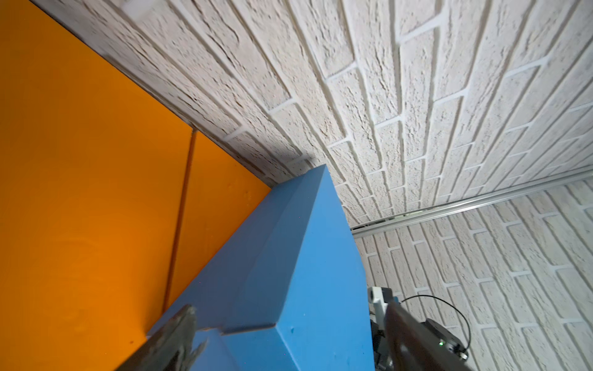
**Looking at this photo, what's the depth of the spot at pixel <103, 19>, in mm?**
196 millimeters, roughly.

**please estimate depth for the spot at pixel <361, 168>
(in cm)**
Close to 50.2 centimeters.

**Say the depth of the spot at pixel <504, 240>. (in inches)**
Its depth is about 27.1 inches.

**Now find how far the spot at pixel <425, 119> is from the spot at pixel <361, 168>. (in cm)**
About 16.2 centimeters apart.

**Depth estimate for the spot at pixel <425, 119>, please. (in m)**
The spot at pixel <425, 119> sits about 0.378 meters away.

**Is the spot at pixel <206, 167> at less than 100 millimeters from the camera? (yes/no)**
no

